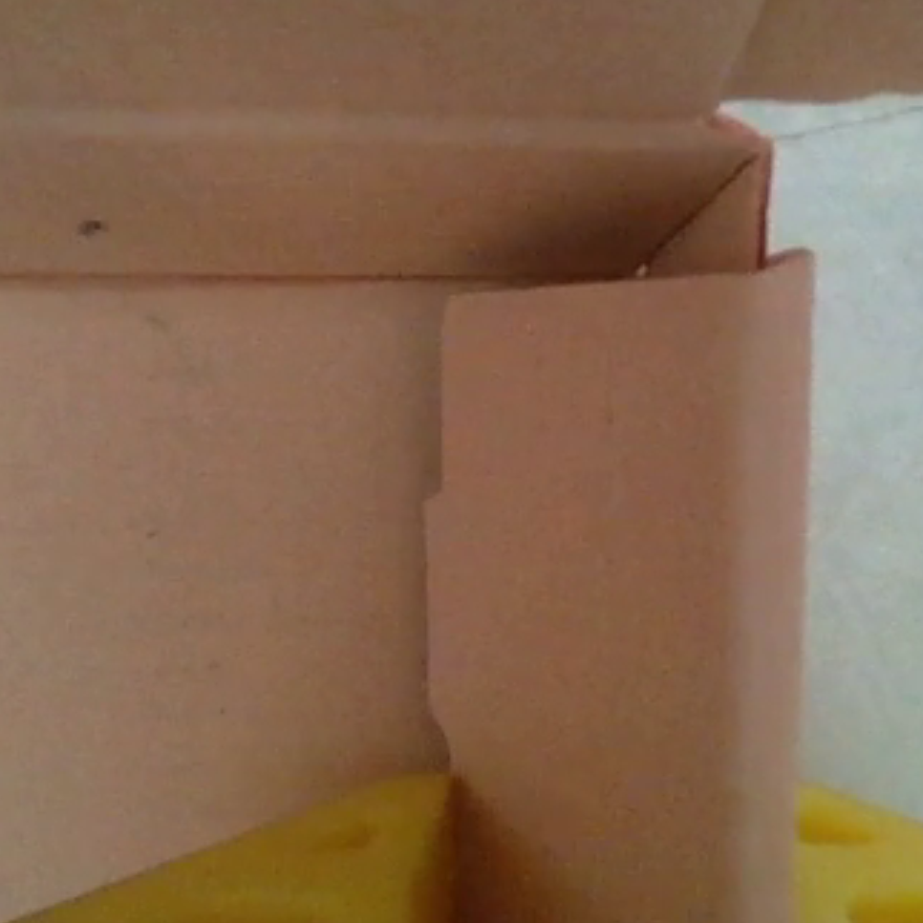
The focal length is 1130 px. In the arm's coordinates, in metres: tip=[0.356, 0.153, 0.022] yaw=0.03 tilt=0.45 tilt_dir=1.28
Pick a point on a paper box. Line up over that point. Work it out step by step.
Paper box: at (202, 173)
Where the gripper would land: (586, 832)
Gap right in the picture ≈ -0.027 m
Gap up in the picture ≈ 0.052 m
Picture right, in the arm's axes = (cos(yaw), sin(yaw)) = (cos(0.03), sin(0.03)) = (1.000, 0.030)
Picture up, in the arm's axes = (-sin(yaw), cos(yaw)) = (-0.030, 1.000)
Move = gap right · picture right + gap up · picture up = -0.027 · (1.000, 0.030) + 0.052 · (-0.030, 1.000) = (-0.029, 0.051) m
Target = tip + move = (0.356, 0.153) + (-0.029, 0.051) = (0.327, 0.204) m
Distance to move = √((-0.029)² + 0.051²) = 0.059 m
Lined up already (within 0.02 m)? 0.059 ≥ 0.02, so no
